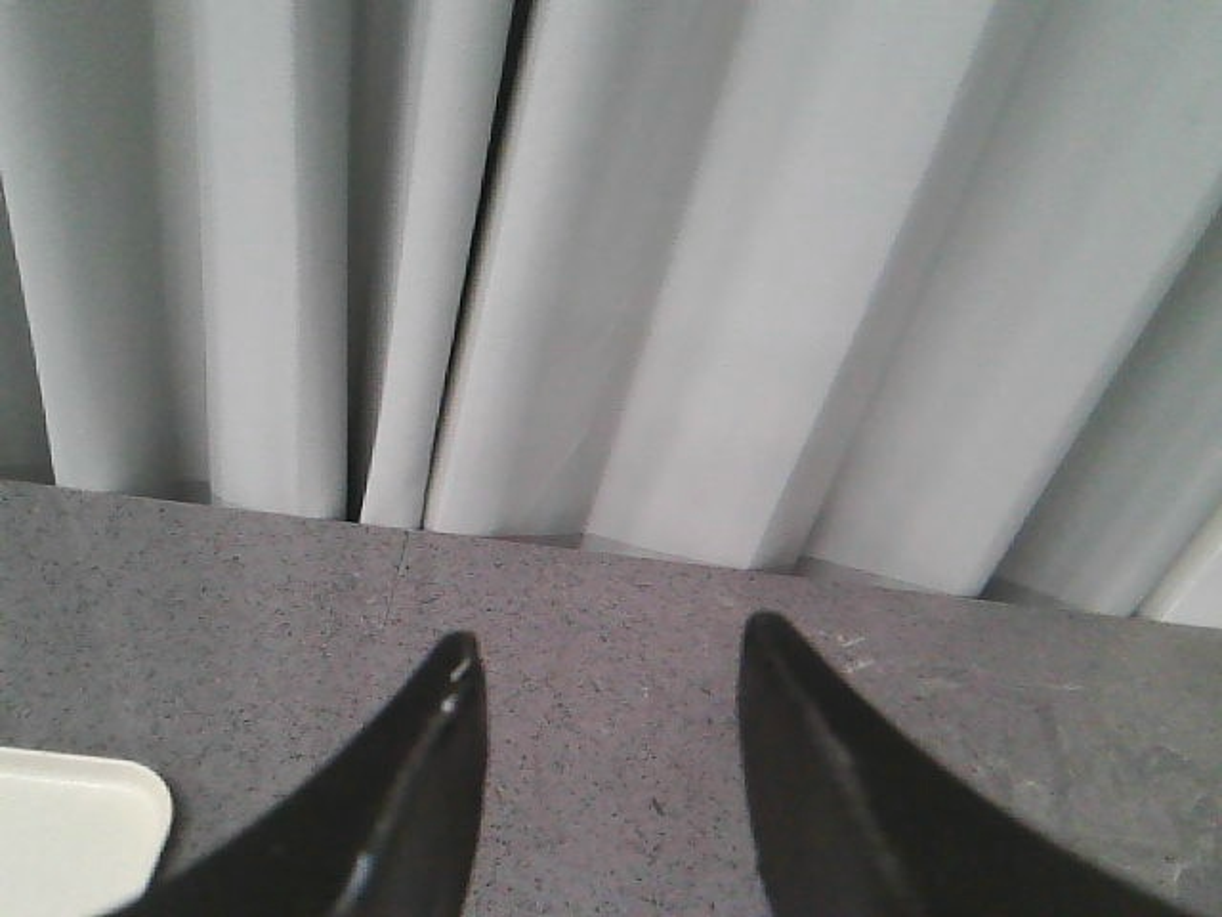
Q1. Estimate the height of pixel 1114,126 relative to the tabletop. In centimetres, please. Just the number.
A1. 34.3

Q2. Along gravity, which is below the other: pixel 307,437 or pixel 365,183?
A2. pixel 307,437

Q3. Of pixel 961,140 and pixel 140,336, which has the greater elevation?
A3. pixel 961,140

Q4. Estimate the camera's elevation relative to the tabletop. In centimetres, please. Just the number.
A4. 46.1

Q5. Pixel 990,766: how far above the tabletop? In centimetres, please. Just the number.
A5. 0.0

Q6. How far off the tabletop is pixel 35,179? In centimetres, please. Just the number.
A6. 22.0

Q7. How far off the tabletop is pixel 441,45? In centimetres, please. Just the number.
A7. 32.8

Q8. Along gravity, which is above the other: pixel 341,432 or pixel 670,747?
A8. pixel 341,432

